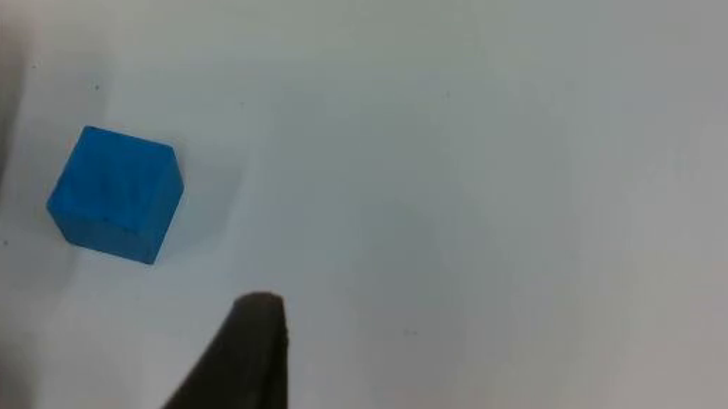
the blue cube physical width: 6.5 centimeters
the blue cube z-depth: 43.5 centimeters
